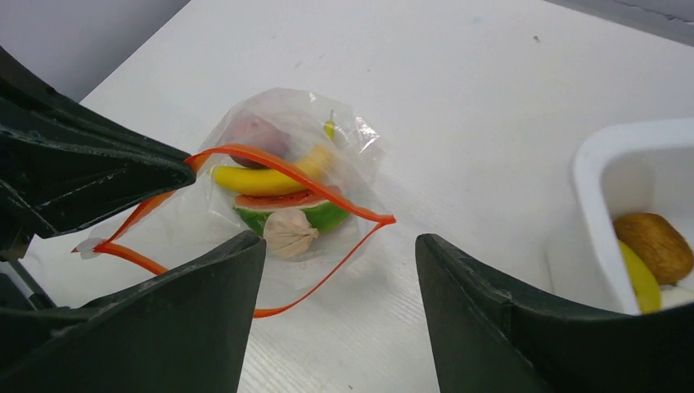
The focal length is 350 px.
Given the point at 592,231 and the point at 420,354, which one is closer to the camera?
the point at 592,231

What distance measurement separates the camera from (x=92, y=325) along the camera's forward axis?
0.166 feet

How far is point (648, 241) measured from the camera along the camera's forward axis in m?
0.305

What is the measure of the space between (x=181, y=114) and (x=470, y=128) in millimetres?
396

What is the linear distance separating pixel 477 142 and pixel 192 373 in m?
0.402

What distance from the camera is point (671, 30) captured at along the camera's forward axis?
44.1cm

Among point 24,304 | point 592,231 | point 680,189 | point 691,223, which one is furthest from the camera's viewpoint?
point 24,304

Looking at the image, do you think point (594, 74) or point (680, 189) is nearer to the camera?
point (680, 189)

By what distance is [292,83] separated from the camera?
0.496 metres

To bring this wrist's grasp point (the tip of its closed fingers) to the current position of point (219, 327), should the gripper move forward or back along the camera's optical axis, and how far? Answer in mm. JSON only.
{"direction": "back", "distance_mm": 51}

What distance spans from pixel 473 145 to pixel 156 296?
15.79 inches

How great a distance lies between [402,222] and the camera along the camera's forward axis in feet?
1.287

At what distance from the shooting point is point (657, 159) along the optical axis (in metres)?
0.249

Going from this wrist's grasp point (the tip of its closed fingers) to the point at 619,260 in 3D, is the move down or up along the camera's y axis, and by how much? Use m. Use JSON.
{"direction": "down", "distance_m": 0.022}

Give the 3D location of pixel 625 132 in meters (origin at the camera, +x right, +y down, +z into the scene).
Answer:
(0.197, -0.044, 0.244)

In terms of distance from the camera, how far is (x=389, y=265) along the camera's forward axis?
1.231ft

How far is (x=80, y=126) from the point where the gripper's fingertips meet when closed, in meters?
0.154

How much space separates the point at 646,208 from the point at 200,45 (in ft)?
2.000

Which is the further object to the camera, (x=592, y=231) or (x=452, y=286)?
(x=592, y=231)

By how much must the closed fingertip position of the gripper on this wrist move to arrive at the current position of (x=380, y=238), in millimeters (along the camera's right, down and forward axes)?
(42, 30, 239)

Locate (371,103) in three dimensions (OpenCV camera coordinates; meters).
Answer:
(0.036, -0.120, 0.462)

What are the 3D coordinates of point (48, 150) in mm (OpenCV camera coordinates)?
(-145, -22, 172)

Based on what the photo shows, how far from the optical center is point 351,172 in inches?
16.62

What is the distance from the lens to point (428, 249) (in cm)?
12.8

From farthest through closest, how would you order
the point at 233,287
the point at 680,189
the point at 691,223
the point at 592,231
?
the point at 691,223, the point at 680,189, the point at 592,231, the point at 233,287

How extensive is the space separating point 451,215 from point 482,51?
240 mm
